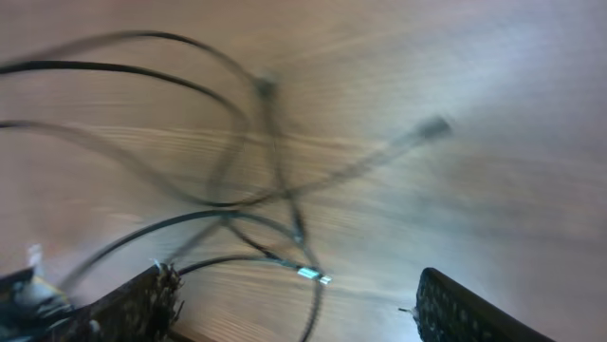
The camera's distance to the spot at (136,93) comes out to 51 centimeters.
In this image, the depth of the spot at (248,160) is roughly 42 centimeters.
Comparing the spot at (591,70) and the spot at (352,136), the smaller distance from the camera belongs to the spot at (591,70).
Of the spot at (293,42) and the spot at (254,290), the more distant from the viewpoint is the spot at (254,290).
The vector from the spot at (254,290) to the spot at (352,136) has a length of 27 centimeters.
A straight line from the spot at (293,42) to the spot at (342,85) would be 8 centimeters long.
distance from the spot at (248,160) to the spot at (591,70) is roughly 36 centimeters
